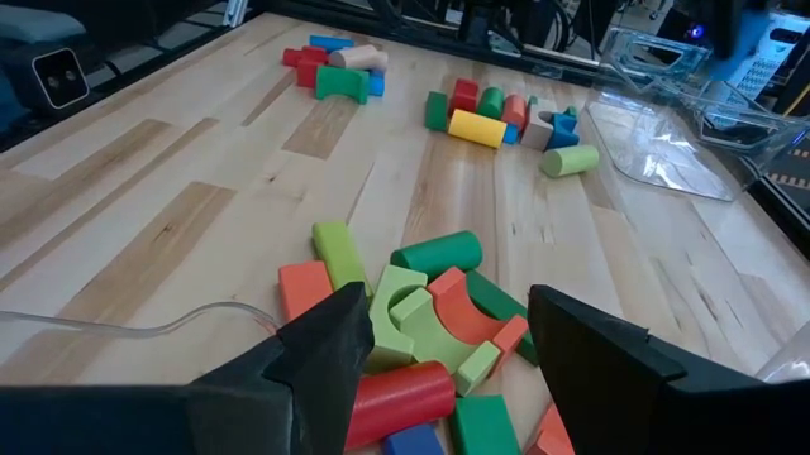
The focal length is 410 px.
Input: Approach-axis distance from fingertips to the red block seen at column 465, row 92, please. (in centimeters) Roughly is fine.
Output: 41 centimeters or so.
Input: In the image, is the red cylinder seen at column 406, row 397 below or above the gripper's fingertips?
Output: The red cylinder seen at column 406, row 397 appears below the gripper's fingertips in the image.
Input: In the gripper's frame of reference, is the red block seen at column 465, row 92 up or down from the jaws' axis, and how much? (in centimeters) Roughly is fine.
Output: For the arm to point straight at the red block seen at column 465, row 92, its up/down shift in gripper coordinates is 4 centimeters up.
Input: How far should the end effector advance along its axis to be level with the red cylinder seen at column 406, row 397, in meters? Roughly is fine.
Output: Looks like 0.06 meters.
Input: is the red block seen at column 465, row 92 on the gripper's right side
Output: yes
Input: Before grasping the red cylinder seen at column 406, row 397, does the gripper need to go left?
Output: yes
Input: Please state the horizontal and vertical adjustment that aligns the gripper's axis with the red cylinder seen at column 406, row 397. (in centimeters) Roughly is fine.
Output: It's 1 centimeter to the left and 9 centimeters down in the gripper's frame.
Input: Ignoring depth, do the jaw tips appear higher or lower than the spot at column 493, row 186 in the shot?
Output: The jaw tips are lower in the shot.
